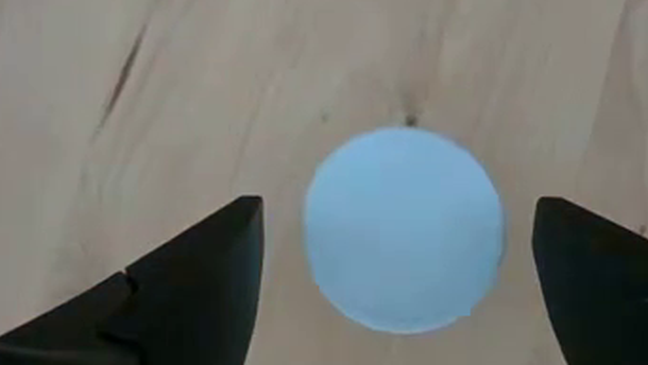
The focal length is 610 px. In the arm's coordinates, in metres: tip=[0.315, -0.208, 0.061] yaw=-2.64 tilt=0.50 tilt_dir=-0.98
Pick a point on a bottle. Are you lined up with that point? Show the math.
Bottle: at (403, 231)
Spot straight below the gripper: (381, 225)
Error right in the picture ≈ 0.003 m
Error up in the picture ≈ -0.001 m
Picture right, in the arm's axes = (cos(yaw), sin(yaw)) = (cos(-2.64), sin(-2.64)) = (-0.877, -0.481)
Picture up, in the arm's axes = (-sin(yaw), cos(yaw)) = (0.481, -0.877)
Move = error right × picture right + error up × picture up = 0.003 × (-0.877, -0.481) + (-0.001) × (0.481, -0.877) = (-0.003, -0.001) m
Goal = tip + move = (0.315, -0.208) + (-0.003, -0.001) = (0.312, -0.209) m
Length of the move = √((-0.003)² + (-0.001)²) = 0.003 m
Lined up (within 0.02 m)? 0.003 < 0.02, so yes
